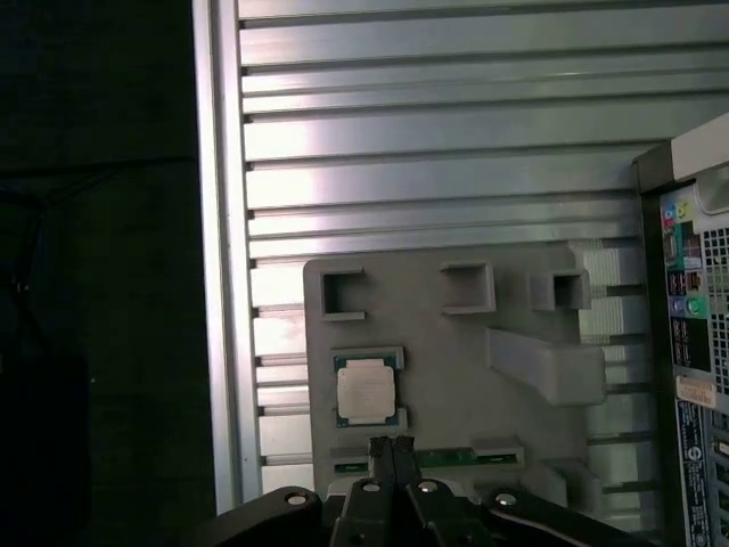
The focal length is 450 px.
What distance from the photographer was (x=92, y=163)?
109.3 centimetres

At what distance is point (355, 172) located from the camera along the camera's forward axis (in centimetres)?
36.8

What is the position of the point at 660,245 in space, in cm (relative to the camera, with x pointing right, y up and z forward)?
(23.1, 2.7, 34.8)

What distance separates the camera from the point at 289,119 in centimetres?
37.1

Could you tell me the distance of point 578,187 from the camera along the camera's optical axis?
367mm

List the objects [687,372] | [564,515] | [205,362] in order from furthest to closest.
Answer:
[205,362], [687,372], [564,515]

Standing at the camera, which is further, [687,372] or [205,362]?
[205,362]

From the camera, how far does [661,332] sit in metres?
0.347

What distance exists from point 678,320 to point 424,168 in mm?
226

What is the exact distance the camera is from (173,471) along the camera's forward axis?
3.857 feet

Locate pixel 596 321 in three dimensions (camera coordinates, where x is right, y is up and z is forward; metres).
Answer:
(0.189, -0.034, 0.364)

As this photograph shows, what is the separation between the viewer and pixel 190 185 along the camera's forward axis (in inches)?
47.02

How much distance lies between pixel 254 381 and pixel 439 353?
150mm

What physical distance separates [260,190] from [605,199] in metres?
0.283

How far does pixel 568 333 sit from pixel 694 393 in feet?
0.306

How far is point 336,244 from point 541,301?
0.536 ft

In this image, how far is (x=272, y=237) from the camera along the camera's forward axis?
1.208 feet

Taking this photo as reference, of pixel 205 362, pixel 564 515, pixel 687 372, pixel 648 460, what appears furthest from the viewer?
pixel 205 362

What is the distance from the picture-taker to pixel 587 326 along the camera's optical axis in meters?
0.364

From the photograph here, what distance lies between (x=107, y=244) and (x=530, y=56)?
46.02 inches

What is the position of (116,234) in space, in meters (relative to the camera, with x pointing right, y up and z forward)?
(-0.658, 0.122, 1.197)

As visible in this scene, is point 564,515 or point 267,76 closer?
point 564,515

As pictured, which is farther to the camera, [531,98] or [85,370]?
[85,370]
